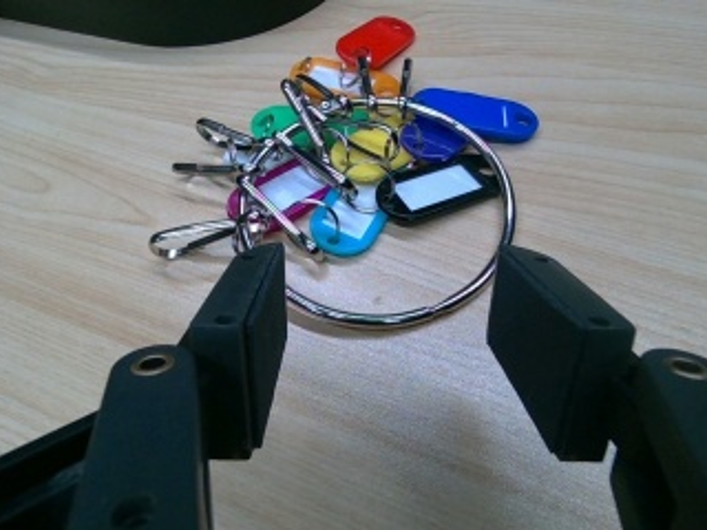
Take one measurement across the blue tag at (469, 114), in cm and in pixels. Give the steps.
True size ≈ 4.0 cm
Edges: (430, 107), (538, 127)
Size in pixels = √((538 - 430)² + (127 - 107)²) = 110 px
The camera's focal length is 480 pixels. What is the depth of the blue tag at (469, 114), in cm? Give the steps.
Depth = focal length · true size / size in pixels = 480 · 4.0 / 110 = 17.5 cm
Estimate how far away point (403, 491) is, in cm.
11.2
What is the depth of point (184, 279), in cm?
15.1
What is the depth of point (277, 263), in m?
0.096
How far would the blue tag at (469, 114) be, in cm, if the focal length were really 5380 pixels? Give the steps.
Depth = focal length · true size / size in pixels = 5380 · 4.0 / 110 = 195.6 cm
